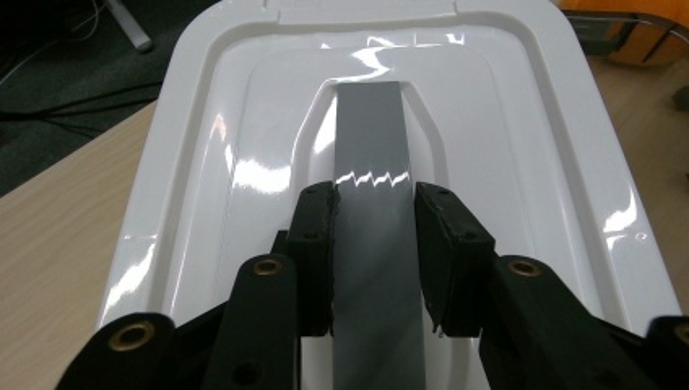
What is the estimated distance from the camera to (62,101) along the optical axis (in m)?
1.379

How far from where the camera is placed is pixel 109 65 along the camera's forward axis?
1.462m

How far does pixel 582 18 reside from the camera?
14.01 inches

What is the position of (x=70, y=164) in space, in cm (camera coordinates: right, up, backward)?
(-29.6, 3.3, -37.7)

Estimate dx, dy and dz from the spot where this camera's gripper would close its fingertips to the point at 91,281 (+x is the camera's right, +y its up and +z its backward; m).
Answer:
(-0.233, -0.069, -0.195)

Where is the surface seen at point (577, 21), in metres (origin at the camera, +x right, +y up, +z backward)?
(0.240, 0.178, -0.360)

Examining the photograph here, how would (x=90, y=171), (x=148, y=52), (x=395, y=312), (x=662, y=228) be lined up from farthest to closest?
1. (x=148, y=52)
2. (x=90, y=171)
3. (x=662, y=228)
4. (x=395, y=312)

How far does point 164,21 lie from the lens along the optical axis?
1582 mm

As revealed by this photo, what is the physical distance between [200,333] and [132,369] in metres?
0.015

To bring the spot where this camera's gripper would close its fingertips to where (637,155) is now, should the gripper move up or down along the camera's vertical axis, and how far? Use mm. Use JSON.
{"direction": "up", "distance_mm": 45}

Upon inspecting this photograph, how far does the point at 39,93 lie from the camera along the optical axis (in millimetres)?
1415

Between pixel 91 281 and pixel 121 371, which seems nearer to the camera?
pixel 121 371

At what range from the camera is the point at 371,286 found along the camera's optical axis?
89 millimetres

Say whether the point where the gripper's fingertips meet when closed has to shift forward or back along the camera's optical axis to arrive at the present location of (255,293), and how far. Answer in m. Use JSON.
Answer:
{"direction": "back", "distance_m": 0.051}

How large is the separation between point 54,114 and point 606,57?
1.708 meters

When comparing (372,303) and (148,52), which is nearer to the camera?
(372,303)

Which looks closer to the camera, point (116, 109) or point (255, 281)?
point (255, 281)

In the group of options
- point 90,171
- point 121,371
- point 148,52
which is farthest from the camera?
point 148,52

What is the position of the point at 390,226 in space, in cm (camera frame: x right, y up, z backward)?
(1.3, -0.9, -9.6)

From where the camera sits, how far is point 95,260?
31.8 centimetres

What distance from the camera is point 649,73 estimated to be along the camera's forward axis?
0.372 meters

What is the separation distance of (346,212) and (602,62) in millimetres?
431

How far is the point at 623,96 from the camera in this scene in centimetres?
36.0

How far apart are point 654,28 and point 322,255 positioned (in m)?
0.427

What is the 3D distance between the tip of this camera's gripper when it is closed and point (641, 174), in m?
0.331

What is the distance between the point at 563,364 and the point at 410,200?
0.058 metres
